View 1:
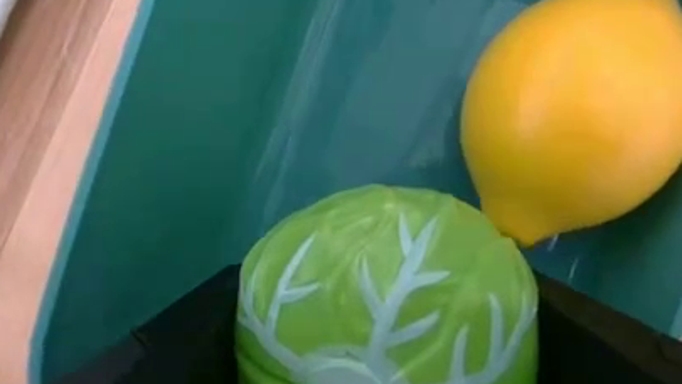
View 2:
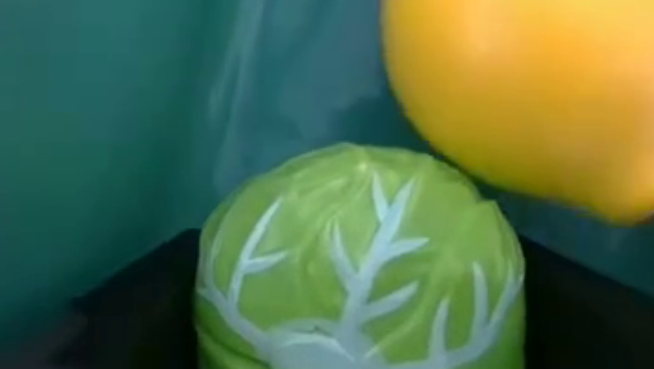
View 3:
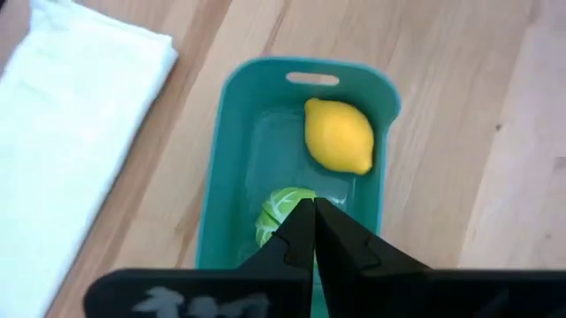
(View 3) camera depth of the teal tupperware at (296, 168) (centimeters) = 21.5
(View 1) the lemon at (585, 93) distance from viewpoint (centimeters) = 9.9
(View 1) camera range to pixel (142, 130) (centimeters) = 9.4
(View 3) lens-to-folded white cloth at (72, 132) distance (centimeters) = 21.8
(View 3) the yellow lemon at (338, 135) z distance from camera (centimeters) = 17.9
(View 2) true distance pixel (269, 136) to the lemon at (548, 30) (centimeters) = 5.6
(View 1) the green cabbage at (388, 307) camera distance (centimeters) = 7.4
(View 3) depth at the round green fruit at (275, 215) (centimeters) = 17.3
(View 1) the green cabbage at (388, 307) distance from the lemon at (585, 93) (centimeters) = 5.6
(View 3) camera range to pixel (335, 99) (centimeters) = 19.6
